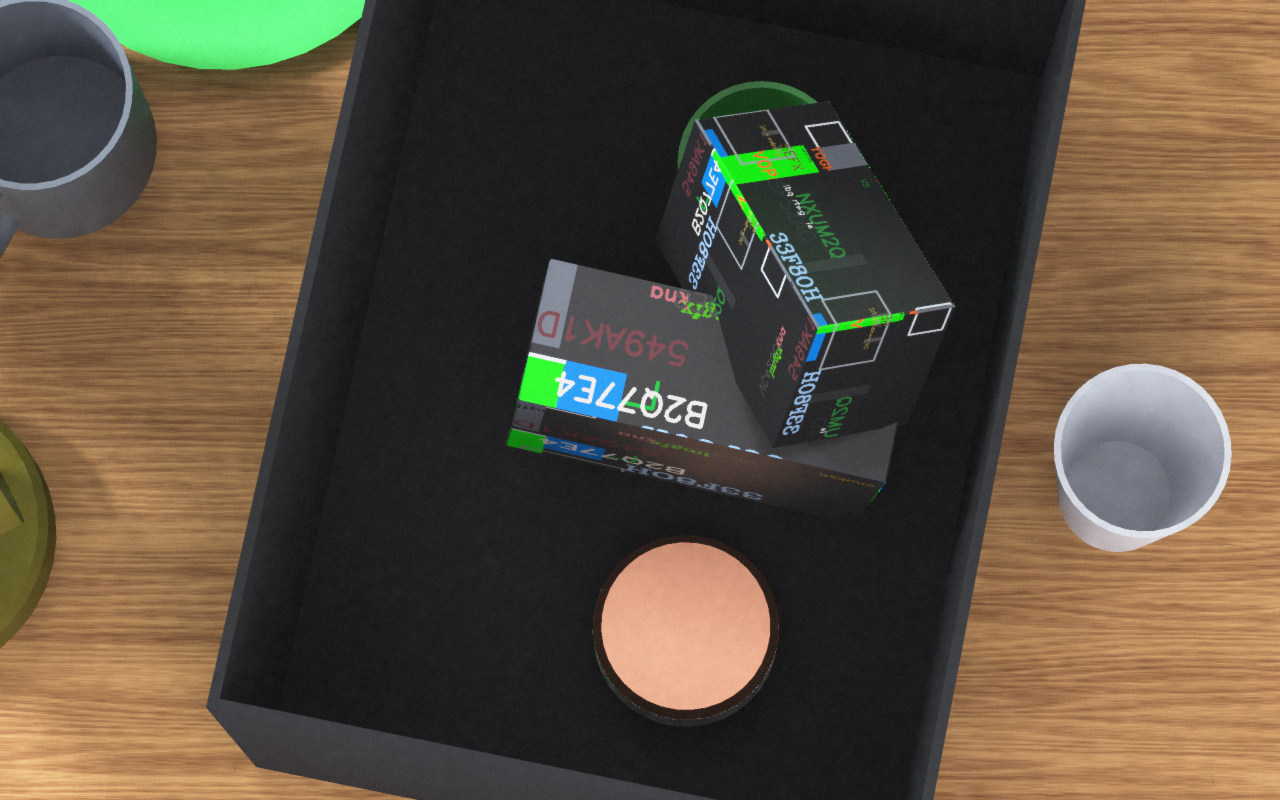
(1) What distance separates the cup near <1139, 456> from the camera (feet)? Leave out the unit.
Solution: 6.5
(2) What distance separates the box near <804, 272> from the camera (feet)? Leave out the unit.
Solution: 5.9
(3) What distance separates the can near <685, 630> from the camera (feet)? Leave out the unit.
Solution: 6.4
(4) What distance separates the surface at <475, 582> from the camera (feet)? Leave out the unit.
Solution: 6.5
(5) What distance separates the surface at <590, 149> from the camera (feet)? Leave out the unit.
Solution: 6.6
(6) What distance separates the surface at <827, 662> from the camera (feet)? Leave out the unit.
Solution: 6.5
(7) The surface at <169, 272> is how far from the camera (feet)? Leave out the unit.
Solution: 6.6
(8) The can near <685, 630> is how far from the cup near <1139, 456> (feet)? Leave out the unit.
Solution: 0.8
